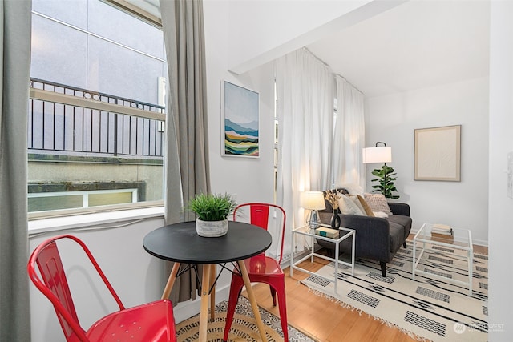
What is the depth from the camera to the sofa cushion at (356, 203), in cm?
298.2
